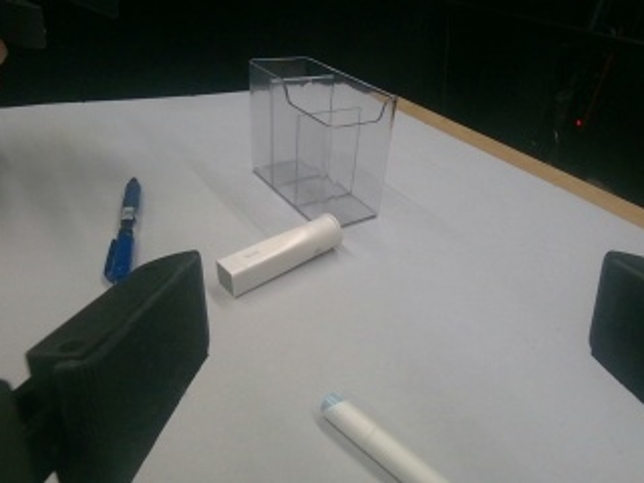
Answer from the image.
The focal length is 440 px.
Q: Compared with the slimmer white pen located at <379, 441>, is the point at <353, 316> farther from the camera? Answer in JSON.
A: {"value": true}
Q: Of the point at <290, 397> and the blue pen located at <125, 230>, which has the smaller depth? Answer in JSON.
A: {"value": "point at <290, 397>"}
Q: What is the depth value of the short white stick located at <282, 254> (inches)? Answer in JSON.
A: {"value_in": 11.3}
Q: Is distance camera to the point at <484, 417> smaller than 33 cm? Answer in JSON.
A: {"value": true}
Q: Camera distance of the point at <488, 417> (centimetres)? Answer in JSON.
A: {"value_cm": 21.5}
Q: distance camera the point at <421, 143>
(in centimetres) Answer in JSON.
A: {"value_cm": 52.5}
